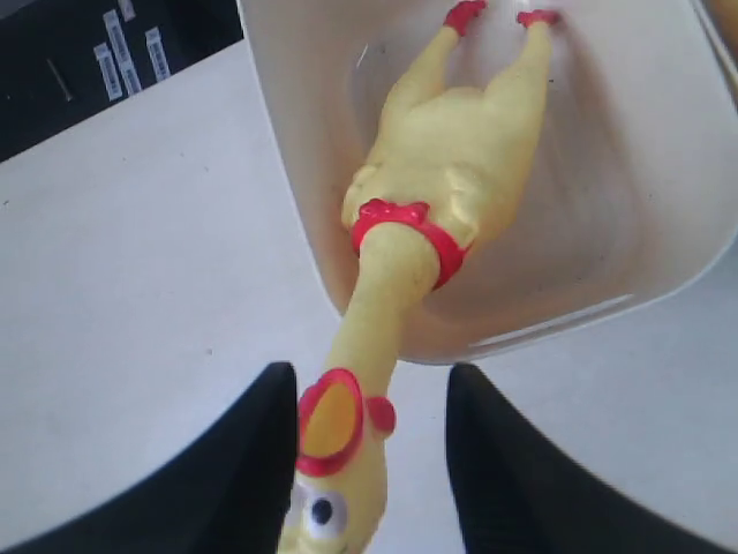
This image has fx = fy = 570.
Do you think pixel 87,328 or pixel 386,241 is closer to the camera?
Pixel 386,241
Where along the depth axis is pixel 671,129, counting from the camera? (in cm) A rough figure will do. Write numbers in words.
Twenty-seven centimetres
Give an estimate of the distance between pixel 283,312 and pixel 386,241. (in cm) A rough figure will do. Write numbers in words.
Eighteen centimetres
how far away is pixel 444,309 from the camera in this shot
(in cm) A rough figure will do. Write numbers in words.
Thirty-seven centimetres
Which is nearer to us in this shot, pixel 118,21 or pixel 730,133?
Pixel 730,133
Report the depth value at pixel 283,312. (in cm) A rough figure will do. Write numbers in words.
Forty centimetres
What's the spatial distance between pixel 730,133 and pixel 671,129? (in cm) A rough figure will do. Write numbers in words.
Five centimetres
